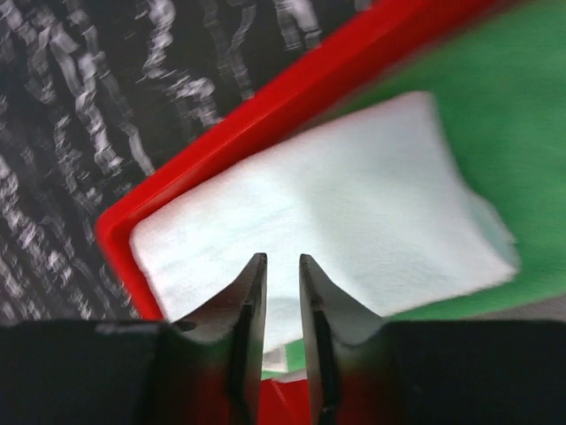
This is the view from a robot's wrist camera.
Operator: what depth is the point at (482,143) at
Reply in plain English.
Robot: Relative to the camera, the point at (482,143) sits at a depth of 175 mm.
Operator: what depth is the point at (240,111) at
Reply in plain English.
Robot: Relative to the camera, the point at (240,111) sits at a depth of 191 mm.
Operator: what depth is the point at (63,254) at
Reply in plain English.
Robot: Relative to the camera, the point at (63,254) sits at a depth of 434 mm.
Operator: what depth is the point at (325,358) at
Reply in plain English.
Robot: Relative to the camera, the point at (325,358) sits at a depth of 83 mm.
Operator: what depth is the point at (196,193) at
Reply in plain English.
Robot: Relative to the camera, the point at (196,193) sits at a depth of 242 mm.
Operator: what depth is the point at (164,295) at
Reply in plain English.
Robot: Relative to the camera, the point at (164,295) sits at a depth of 269 mm.
